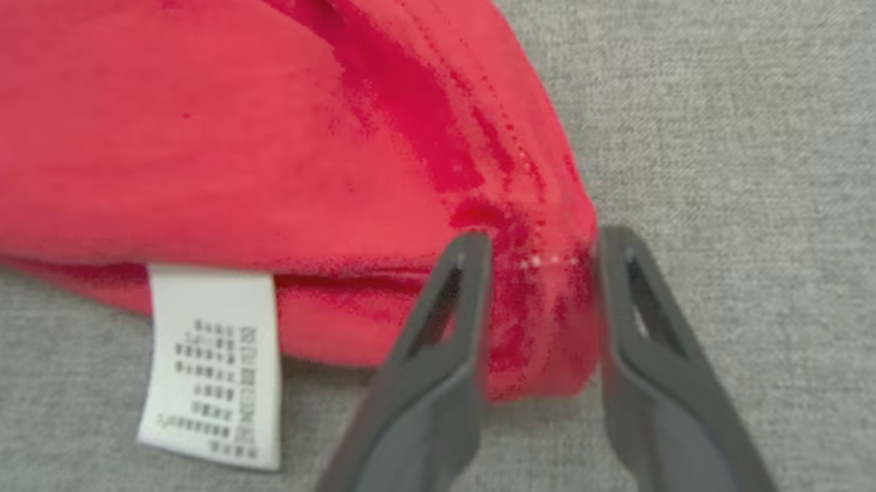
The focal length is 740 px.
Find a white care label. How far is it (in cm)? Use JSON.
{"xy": [211, 411], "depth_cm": 11.5}
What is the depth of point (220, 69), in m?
0.13
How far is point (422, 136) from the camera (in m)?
0.13
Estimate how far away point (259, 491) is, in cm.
11.7
